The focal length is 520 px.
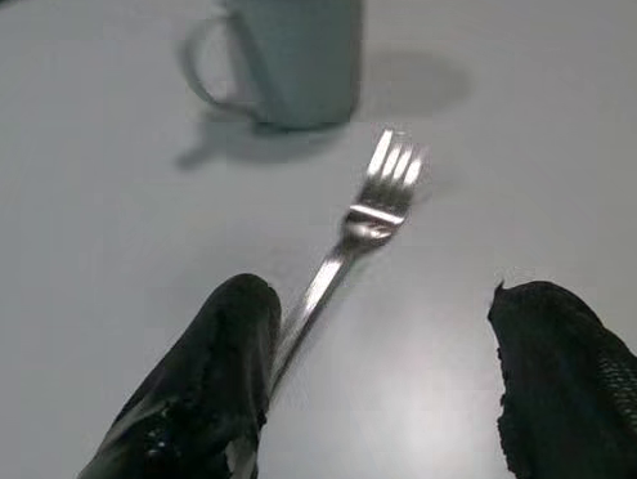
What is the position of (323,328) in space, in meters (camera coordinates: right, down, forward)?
(0.002, 0.035, 0.204)

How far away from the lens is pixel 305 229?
0.242m

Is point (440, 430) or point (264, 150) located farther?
point (264, 150)

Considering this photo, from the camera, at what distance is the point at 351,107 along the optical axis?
0.305m

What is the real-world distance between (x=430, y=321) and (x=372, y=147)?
0.112 meters

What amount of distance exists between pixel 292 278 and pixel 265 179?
6.7 centimetres

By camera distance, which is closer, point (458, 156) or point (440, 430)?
point (440, 430)

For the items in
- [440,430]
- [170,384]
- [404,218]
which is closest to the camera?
[170,384]

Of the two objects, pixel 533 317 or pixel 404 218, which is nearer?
pixel 533 317

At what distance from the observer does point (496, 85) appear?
0.317 meters

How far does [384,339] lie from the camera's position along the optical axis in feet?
0.654

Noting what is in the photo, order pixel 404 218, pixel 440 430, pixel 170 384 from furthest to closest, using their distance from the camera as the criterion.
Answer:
pixel 404 218 → pixel 440 430 → pixel 170 384

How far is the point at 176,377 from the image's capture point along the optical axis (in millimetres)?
69

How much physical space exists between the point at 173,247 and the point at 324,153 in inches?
3.68

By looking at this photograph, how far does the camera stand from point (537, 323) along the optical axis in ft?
0.260

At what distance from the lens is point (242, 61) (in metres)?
0.261

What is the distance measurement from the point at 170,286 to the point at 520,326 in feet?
0.550

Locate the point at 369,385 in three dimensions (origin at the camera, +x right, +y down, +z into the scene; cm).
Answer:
(1.9, 5.3, 18.6)

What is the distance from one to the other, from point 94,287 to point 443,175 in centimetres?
16.9

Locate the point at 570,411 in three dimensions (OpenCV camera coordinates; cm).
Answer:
(3.3, 2.2, 6.5)

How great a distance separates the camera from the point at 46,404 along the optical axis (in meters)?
0.188

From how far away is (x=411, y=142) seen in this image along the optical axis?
28.1 centimetres
